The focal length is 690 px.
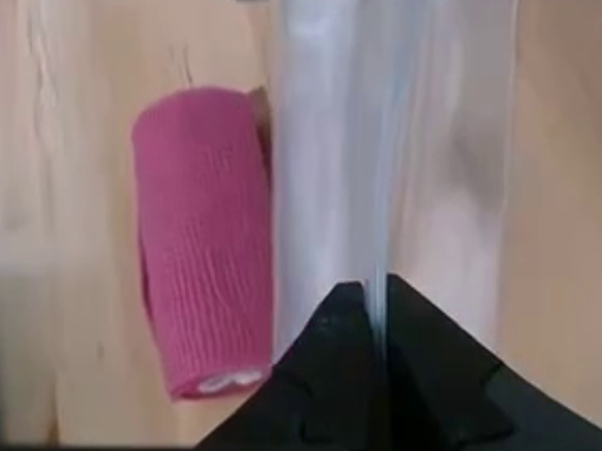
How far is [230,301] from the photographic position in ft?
0.700

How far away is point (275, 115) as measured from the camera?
10.14 inches

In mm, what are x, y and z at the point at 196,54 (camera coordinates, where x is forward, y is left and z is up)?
(290, 44, 73)

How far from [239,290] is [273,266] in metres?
0.015

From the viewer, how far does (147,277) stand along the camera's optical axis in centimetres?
24.1

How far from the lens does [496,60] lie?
0.705 ft

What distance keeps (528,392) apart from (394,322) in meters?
0.022

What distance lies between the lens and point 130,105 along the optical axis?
307mm

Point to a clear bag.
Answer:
(394,164)

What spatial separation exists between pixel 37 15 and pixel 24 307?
0.514 ft

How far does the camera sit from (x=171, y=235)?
22.7 centimetres

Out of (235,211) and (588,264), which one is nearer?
(588,264)

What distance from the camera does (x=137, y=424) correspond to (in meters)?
0.265

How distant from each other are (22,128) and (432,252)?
235 millimetres

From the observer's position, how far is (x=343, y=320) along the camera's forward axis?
8.6cm

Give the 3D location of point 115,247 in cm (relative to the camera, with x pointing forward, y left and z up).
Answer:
(29.3, 7.8, -0.9)

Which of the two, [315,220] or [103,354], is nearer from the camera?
[315,220]
